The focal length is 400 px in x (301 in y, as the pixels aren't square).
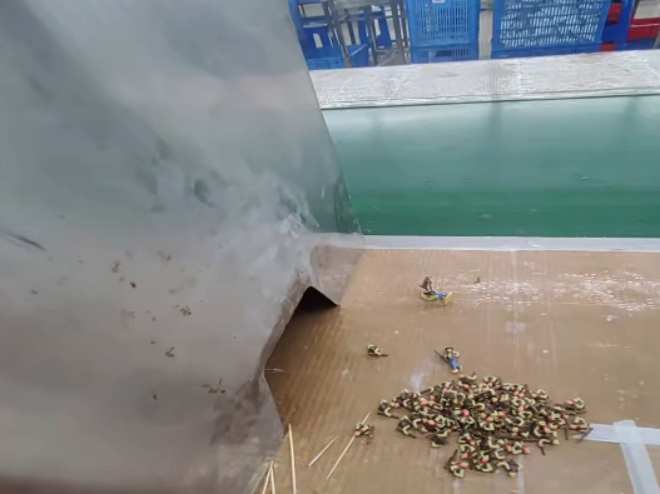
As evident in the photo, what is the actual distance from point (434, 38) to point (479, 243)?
90.54 inches

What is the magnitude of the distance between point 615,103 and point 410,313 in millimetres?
719

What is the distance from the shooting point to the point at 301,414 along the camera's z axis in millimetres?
298

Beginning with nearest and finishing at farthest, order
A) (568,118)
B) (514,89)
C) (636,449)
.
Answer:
(636,449), (568,118), (514,89)

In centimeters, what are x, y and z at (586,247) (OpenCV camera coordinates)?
(27.0, -0.2, 38.3)

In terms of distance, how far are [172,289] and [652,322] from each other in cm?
35.4

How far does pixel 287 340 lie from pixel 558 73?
37.62 inches

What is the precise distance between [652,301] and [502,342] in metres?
0.147

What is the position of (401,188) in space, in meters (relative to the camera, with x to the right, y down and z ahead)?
(0.108, -0.110, 0.597)

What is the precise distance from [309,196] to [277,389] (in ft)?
0.679

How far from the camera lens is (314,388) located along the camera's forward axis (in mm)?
316

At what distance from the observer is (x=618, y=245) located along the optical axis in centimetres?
37.4

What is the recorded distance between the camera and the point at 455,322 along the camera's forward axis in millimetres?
337

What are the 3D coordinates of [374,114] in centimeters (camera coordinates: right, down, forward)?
(9.8, -34.2, 85.3)

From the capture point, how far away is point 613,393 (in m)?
0.242

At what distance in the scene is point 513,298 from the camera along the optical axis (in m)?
0.342

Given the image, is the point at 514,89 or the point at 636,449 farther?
the point at 514,89

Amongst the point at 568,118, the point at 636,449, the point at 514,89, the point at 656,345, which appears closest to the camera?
the point at 636,449

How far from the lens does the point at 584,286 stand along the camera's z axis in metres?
0.333

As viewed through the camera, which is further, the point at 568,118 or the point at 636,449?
the point at 568,118

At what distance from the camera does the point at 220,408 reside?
0.222 m

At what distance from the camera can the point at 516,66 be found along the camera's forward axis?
3.117 ft
